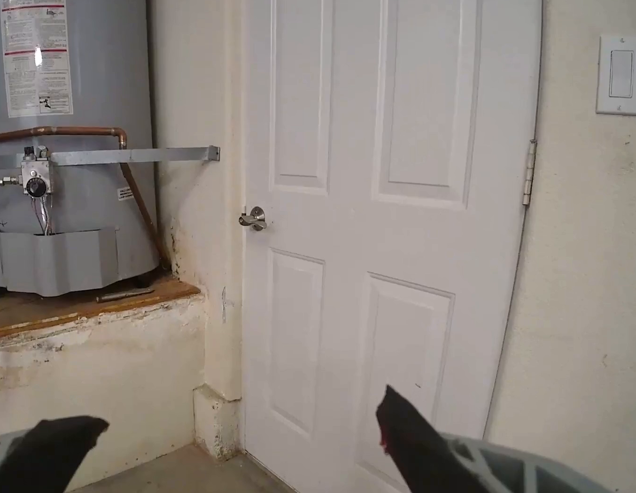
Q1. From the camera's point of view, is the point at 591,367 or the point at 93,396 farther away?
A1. The point at 93,396.

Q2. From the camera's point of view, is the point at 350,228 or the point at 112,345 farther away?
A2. The point at 112,345.

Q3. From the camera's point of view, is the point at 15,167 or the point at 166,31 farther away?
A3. The point at 166,31.

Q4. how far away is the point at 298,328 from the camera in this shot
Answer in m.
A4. 1.27 m.

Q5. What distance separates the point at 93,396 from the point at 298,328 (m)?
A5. 0.67 m.

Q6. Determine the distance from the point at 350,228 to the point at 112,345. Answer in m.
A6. 0.80 m.

